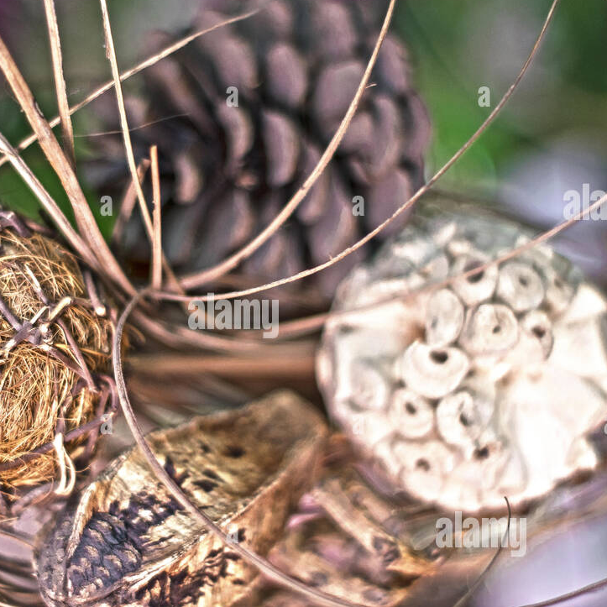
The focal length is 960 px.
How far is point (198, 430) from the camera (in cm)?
17.7
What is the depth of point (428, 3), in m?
0.202
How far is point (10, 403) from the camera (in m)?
0.159
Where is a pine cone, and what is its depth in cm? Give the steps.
Pixel: (269, 138)
Opposite edges: (102, 194), (409, 86)
Apparent size = √((409 − 102)² + (194 − 86)²) = 325 px
True size ≈ 5.8 cm
Depth = focal length × true size ÷ apparent size = 960 × 5.8 ÷ 325 = 17.1 cm
